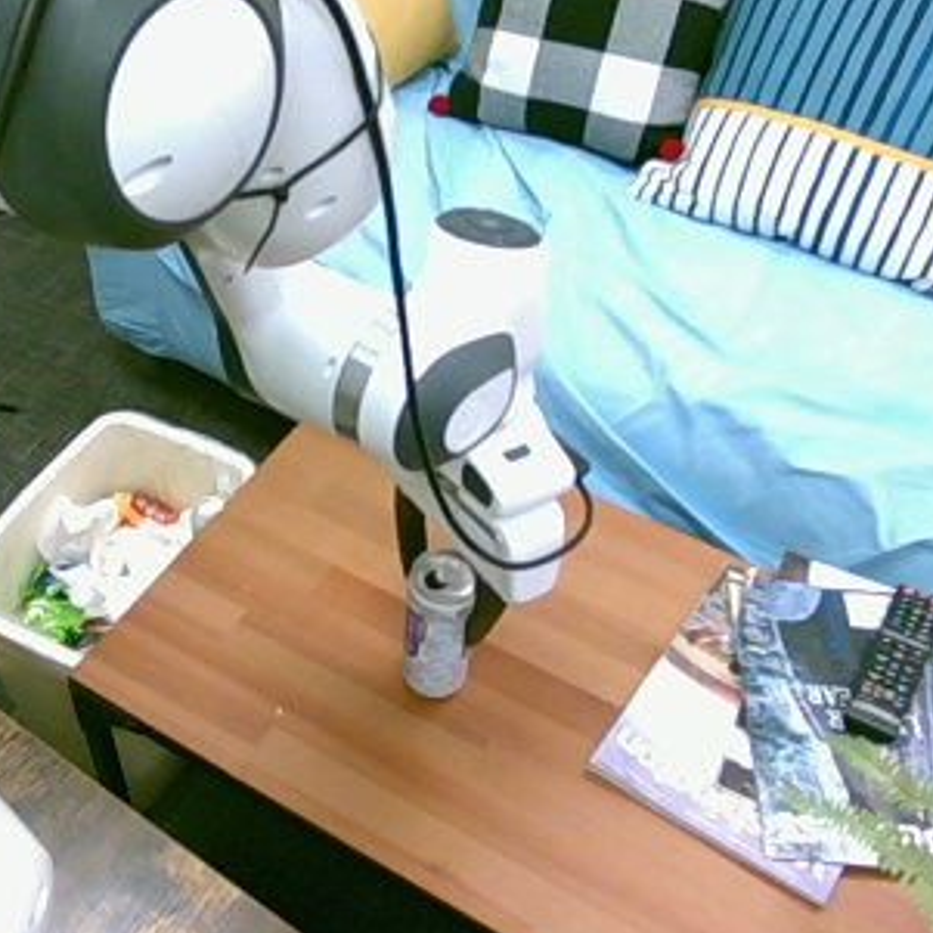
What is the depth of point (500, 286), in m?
0.750
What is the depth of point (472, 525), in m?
0.881
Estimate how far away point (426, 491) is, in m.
0.930
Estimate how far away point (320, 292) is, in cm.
76.5
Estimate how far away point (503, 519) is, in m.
0.824
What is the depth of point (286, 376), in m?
0.764
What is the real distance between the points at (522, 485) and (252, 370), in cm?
19.5
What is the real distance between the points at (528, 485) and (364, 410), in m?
0.145
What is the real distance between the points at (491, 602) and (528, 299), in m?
0.256
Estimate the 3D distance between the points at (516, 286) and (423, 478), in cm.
21.3
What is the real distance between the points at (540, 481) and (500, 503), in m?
0.032
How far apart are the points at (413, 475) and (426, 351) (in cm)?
23.3
